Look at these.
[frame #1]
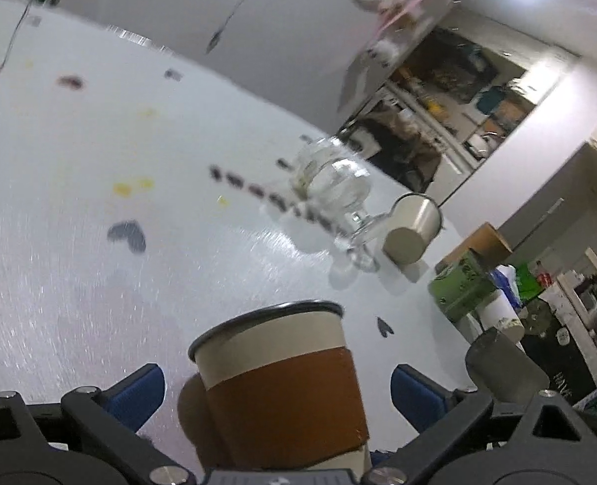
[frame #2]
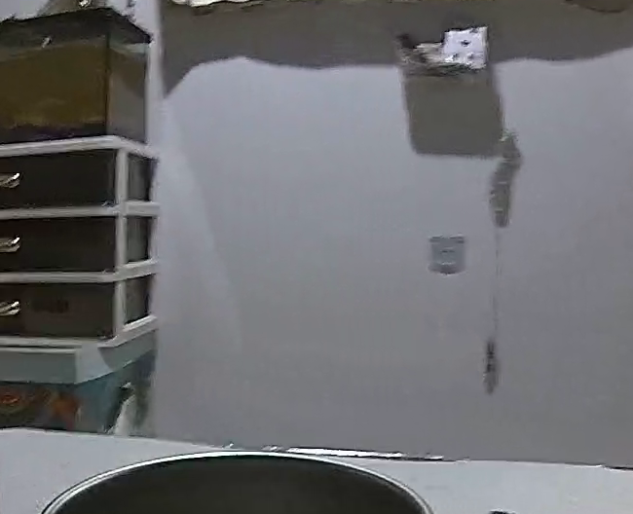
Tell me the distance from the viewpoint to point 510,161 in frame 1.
That's 1850 mm.
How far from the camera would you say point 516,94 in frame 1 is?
Its depth is about 1978 mm.
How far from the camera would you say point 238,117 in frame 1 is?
Maybe 511 mm.
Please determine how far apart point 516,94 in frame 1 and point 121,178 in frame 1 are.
roughly 2506 mm
